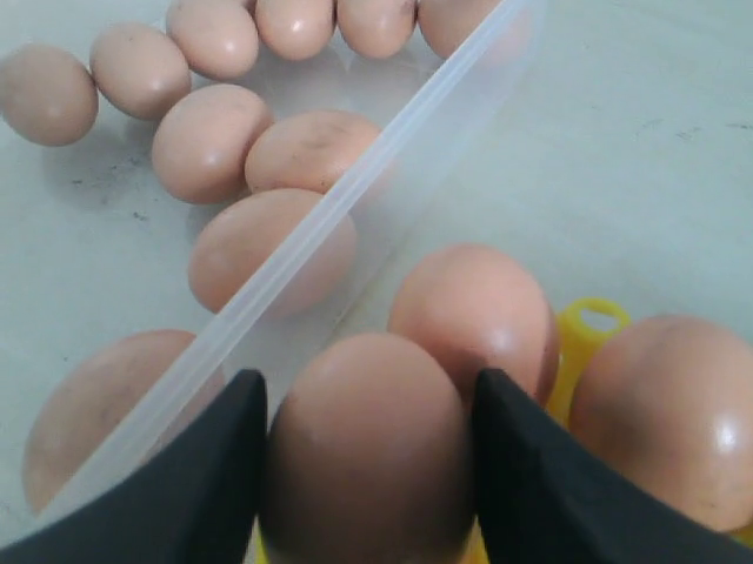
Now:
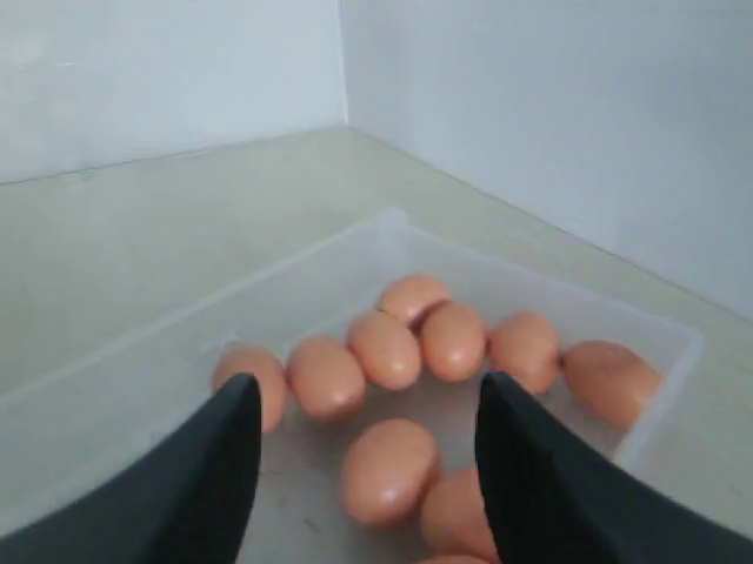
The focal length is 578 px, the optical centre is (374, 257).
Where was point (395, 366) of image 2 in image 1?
[226, 45]
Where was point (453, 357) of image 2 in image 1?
[295, 27]
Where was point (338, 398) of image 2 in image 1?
[153, 86]
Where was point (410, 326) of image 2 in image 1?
[244, 4]
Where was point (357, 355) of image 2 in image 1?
[177, 41]
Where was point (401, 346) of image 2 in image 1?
[229, 18]
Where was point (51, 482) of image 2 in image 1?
out of view
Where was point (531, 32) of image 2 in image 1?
out of view
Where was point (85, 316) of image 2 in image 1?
out of view
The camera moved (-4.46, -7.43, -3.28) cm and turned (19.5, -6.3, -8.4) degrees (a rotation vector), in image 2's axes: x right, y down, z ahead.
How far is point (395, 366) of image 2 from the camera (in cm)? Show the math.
Match in image 1: (226, 45)
Lens distortion: small
Corrected for the turn = (226, 45) rotated by (-19.5, 6.3, 8.4) degrees = (316, 239)
Shift in y = 239 - 366 = -127 px
Pixels from centre = 239 - 257 = -18 px
Depth = (focal length * move down - pixels from centre * move ahead) / shift = (578 * (-7.43) - (-18) * (-3.28)) / (-127) = (-4294.54 - 59.04) / (-127) = -4353.58 / (-127) = 34.3 cm
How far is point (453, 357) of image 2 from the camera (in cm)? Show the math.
Match in image 1: (295, 27)
Lens distortion: small
Corrected for the turn = (295, 27) rotated by (-19.5, 6.3, 8.4) degrees = (381, 231)
Shift in y = 231 - 357 = -126 px
Pixels from centre = 231 - 257 = -26 px
Depth = (focal length * move down - pixels from centre * move ahead) / shift = (578 * (-7.43) - (-26) * (-3.28)) / (-126) = (-4294.54 - 85.28) / (-126) = -4379.82 / (-126) = 34.8 cm
